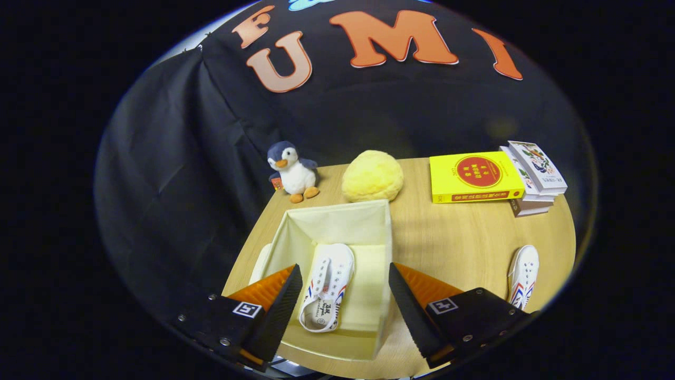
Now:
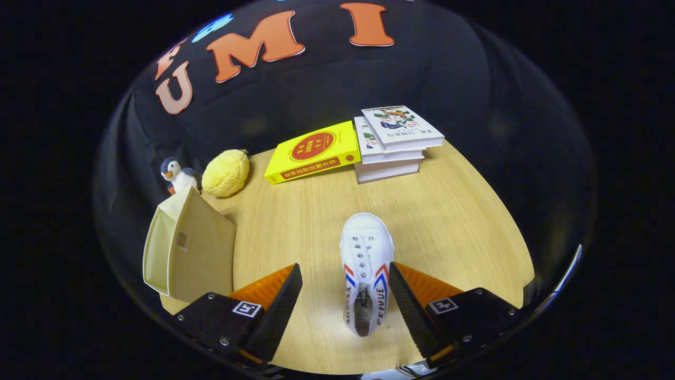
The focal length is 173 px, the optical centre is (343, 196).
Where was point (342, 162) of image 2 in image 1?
[509, 196]
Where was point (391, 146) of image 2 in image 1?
[544, 190]
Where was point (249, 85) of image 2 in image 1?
[393, 81]
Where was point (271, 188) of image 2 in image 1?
[434, 207]
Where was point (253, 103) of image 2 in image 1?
[398, 102]
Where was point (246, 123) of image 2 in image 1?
[383, 123]
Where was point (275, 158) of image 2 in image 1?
[436, 174]
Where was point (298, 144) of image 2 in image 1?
[459, 165]
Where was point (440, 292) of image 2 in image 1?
on the gripper
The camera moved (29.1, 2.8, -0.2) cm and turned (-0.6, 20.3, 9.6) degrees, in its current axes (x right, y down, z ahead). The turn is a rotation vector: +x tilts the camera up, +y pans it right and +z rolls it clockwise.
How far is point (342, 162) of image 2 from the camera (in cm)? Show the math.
In image 1: (509, 196)
Lens distortion: too large to triangulate
Depth ≈ 41.2 cm
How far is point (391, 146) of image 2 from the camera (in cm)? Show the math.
In image 1: (544, 190)
Lens distortion: too large to triangulate
Depth ≈ 35.4 cm
